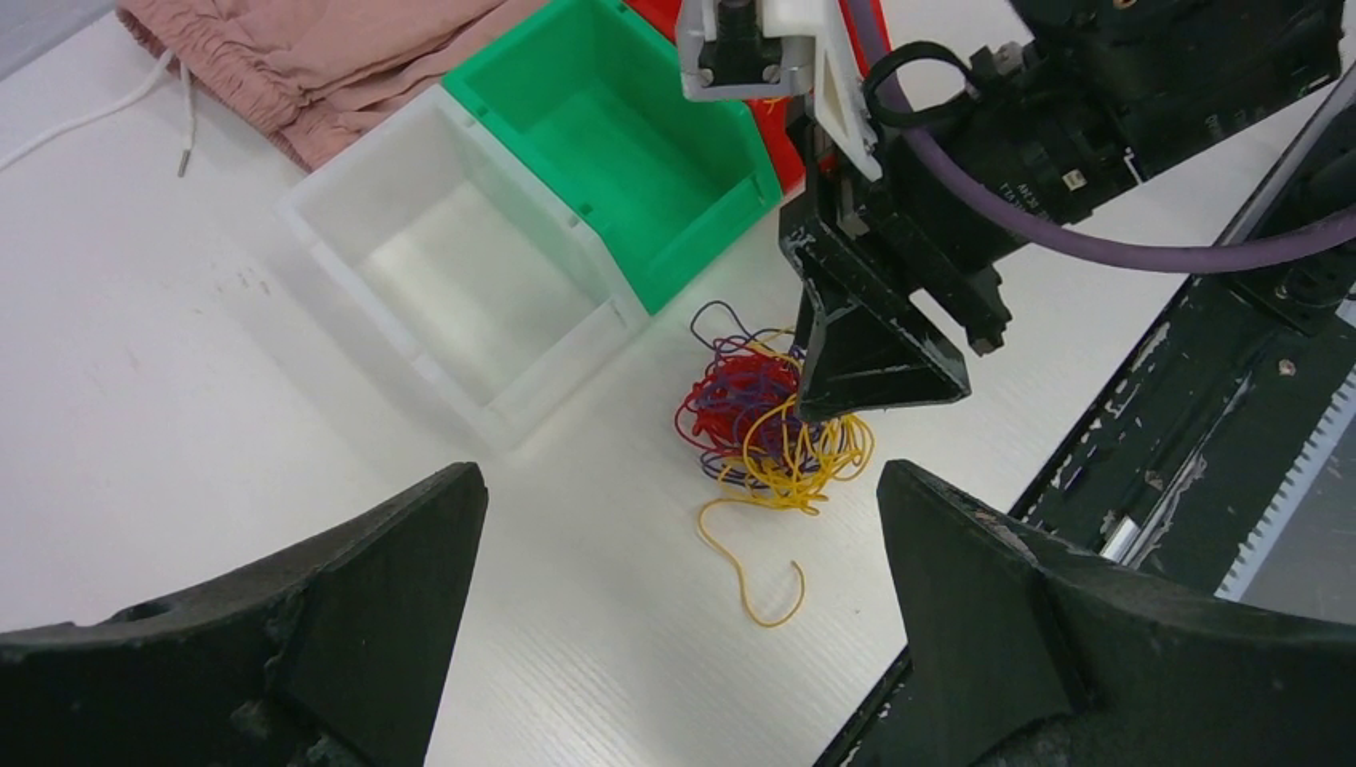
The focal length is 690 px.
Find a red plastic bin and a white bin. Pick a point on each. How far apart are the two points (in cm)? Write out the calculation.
Red plastic bin: at (765, 119), depth: about 41.3 cm
White bin: at (482, 278), depth: about 45.1 cm
Offset across the image: about 20.2 cm
Depth offset = 45.1 - 41.3 = 3.8 cm
Straight-line distance = sqrt(offset across the image^2 + depth offset^2) = sqrt(20.2^2 + 3.8^2) = 20.6 cm
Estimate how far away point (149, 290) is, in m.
0.440
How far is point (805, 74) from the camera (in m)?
0.197
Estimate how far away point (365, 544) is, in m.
0.096
